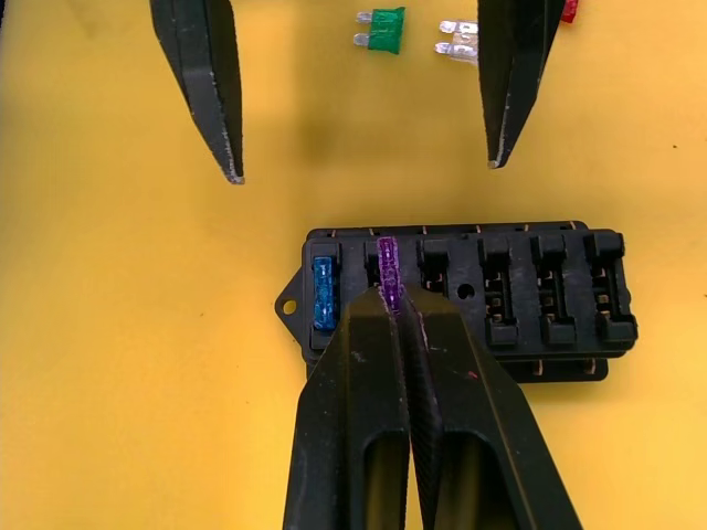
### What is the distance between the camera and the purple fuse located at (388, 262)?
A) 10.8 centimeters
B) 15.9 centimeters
A

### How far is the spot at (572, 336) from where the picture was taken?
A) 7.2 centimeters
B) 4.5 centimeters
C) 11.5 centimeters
C

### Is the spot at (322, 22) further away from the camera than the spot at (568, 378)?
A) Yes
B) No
A

